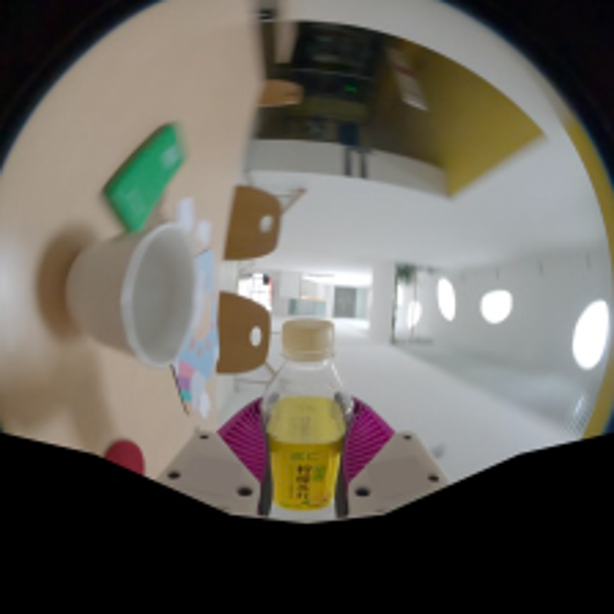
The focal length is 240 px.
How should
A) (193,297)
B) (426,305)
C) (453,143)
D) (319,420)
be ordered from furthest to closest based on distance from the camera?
(426,305)
(453,143)
(193,297)
(319,420)

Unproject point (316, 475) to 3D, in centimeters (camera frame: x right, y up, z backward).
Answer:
(0.5, -8.7, -10.1)

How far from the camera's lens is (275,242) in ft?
3.520

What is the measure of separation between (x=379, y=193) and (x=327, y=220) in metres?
1.313

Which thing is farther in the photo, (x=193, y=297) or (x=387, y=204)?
(x=387, y=204)

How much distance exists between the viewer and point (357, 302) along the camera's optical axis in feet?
21.940

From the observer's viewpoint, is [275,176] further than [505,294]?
No

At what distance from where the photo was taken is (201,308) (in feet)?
1.463

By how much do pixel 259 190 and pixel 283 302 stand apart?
18.404 feet

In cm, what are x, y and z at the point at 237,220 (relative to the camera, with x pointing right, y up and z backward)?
(-31.9, 38.8, -101.0)

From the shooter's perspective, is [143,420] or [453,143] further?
[453,143]

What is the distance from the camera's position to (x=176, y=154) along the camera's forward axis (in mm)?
223

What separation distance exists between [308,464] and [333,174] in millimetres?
3552

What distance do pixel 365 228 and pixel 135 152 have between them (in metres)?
4.750

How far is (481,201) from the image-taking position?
272.0cm

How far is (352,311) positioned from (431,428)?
464.5 cm

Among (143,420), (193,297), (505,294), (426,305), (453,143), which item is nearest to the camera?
(193,297)

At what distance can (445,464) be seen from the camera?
1.562m

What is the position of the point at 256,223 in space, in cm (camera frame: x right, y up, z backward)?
(-23.4, 38.0, -104.1)

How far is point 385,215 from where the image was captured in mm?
3896

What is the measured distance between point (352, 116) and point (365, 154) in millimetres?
3447

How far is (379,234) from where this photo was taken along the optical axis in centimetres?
468.8

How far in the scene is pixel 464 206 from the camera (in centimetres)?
302.4
